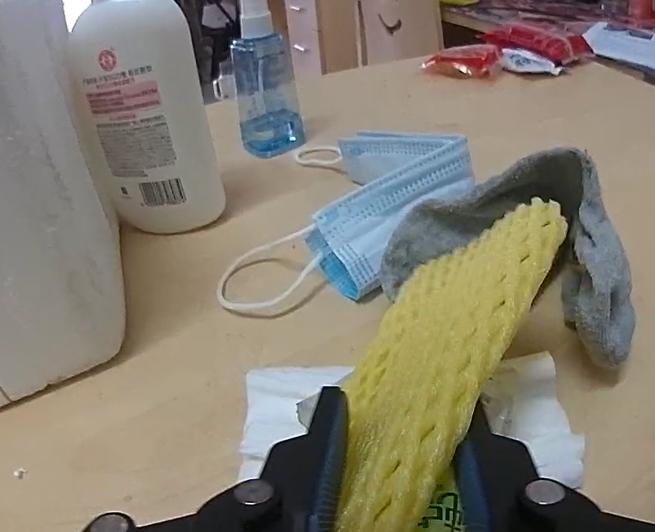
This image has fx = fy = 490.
(1) Compared with the spot at pixel (294, 398), is the spot at pixel (503, 477) farther from the camera?
Solution: no
(2) Compared with the spot at pixel (605, 393), is the spot at pixel (310, 91) farther from the camera?
Solution: yes
(3) Compared with the spot at pixel (439, 191), is the spot at pixel (64, 444) farther from the camera?
Solution: no
(4) Judge whether the spot at pixel (255, 121) lies more than 6 inches away from the camera.
Solution: yes
(5) I'm wondering how far the spot at pixel (605, 393) is from the spot at pixel (64, 444). (in inches) Just the number.
Solution: 8.3
